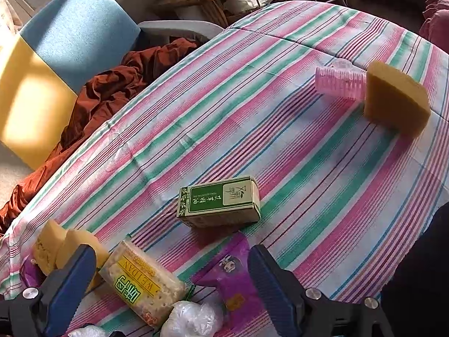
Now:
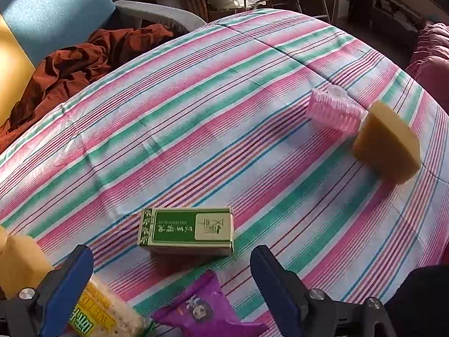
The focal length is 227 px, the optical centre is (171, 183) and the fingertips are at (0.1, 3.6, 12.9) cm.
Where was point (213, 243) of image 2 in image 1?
[238, 206]
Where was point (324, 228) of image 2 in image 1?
[344, 187]
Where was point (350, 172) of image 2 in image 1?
[364, 134]
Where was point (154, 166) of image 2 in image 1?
[190, 158]
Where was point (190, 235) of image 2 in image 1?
[219, 202]
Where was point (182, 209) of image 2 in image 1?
[211, 183]
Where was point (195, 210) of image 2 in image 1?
[222, 182]
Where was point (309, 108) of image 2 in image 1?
[317, 83]
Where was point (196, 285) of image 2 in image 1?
[229, 247]
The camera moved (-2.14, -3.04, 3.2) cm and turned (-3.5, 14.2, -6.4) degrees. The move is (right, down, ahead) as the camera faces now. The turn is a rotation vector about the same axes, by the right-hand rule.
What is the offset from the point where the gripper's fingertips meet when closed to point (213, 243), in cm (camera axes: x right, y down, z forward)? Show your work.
Match in image 1: (238, 206)
Lens distortion: small
Corrected for the turn = (238, 206) rotated by (3.5, -14.2, 6.4) degrees = (178, 195)
Parallax in y = 195 - 243 = -48 px
Pixels from centre = 195 - 183 = 12 px
Depth = (focal length * move down - pixels from centre * move ahead) / parallax = (227 * (-3.04) - 12 * 3.2) / (-48) = (-690.08 - 38.4) / (-48) = -728.48 / (-48) = 15.2 cm
Right of the camera ≈ 2.9 cm
Down from the camera ≈ 4.2 cm
Offset = (right, down, depth) - fingertips = (2.9, 4.2, 15.2) - (0.1, 3.6, 12.9) = (2.8, 0.6, 2.3) cm
Between the fingers? no
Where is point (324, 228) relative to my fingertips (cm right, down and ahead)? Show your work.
Match in image 1: (344, 187)
Lens distortion: too large to triangulate
Estimated depth ≈ 15.7 cm
Right of the camera ≈ 13.0 cm
Down from the camera ≈ 3.8 cm
Offset = (right, down, depth) - fingertips = (13.0, 3.8, 15.7) - (0.1, 3.6, 12.9) = (12.9, 0.2, 2.8) cm
Between the fingers? no
